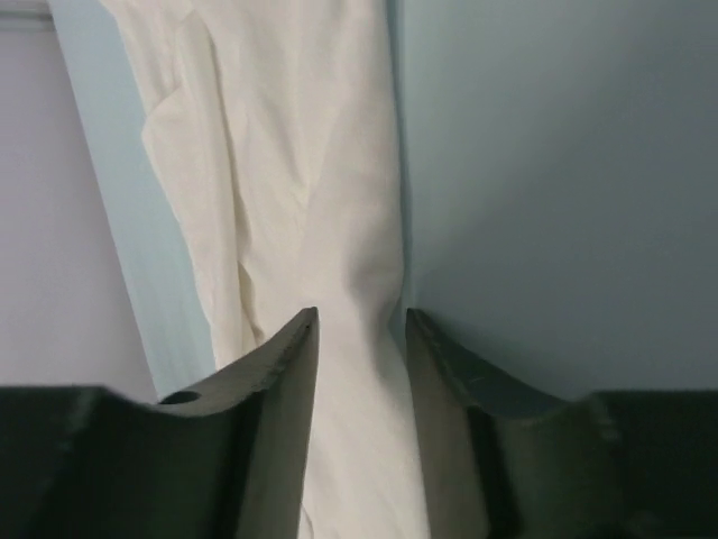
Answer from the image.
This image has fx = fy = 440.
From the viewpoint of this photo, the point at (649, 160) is 8cm away.
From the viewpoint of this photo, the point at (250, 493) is 7cm away.
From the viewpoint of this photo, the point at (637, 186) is 8cm away.
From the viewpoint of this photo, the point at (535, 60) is 9cm away.
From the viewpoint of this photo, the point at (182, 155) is 27cm away.
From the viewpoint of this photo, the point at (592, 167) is 9cm away.
